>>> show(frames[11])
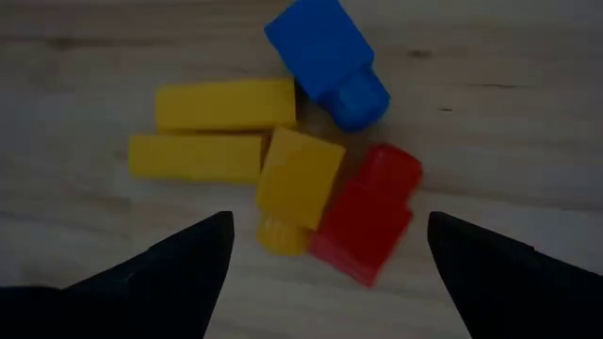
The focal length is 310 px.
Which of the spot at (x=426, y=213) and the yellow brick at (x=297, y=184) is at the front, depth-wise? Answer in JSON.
{"value": "yellow brick at (x=297, y=184)"}
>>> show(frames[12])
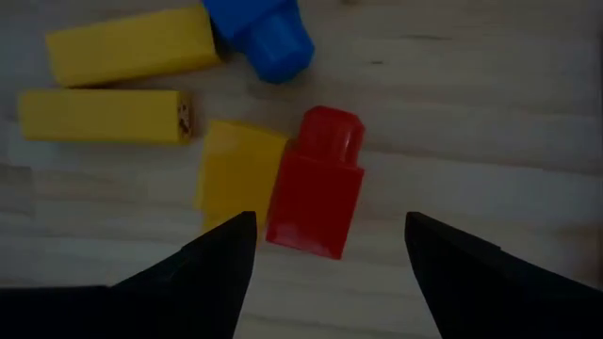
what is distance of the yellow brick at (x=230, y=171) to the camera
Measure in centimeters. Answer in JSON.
{"value_cm": 12.2}
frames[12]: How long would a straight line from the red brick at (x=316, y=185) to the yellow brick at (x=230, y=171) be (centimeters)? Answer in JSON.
{"value_cm": 3.4}
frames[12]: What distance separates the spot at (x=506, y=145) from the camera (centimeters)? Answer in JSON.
{"value_cm": 14.3}
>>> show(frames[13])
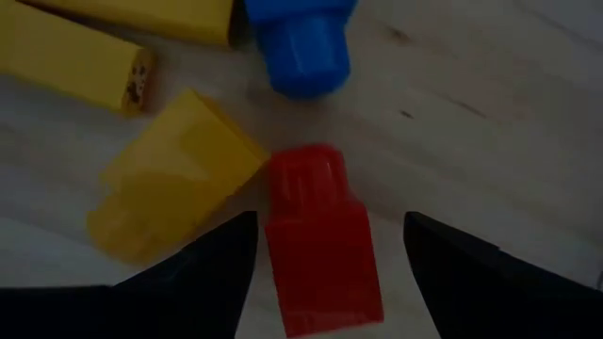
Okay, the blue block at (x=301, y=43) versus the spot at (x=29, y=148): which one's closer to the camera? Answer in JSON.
{"value": "blue block at (x=301, y=43)"}
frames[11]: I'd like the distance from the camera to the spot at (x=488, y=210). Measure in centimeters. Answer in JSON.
{"value_cm": 14.8}
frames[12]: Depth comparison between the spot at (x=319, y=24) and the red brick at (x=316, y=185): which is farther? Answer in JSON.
{"value": "spot at (x=319, y=24)"}
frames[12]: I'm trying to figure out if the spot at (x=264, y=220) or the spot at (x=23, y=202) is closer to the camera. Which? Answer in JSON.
{"value": "spot at (x=264, y=220)"}
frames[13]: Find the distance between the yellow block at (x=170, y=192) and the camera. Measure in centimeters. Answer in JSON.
{"value_cm": 9.1}
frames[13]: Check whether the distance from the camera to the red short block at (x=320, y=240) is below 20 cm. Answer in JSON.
{"value": true}
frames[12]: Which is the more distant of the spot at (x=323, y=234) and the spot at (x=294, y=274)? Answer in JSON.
{"value": "spot at (x=294, y=274)"}
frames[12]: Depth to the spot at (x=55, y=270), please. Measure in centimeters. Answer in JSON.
{"value_cm": 16.8}
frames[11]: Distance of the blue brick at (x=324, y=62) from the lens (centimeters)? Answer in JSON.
{"value_cm": 12.6}
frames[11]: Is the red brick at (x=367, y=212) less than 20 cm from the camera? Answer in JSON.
{"value": true}
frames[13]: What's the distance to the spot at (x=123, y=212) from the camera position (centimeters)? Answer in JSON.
{"value_cm": 9.7}
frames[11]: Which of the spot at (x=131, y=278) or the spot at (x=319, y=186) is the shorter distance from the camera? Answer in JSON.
{"value": "spot at (x=131, y=278)"}
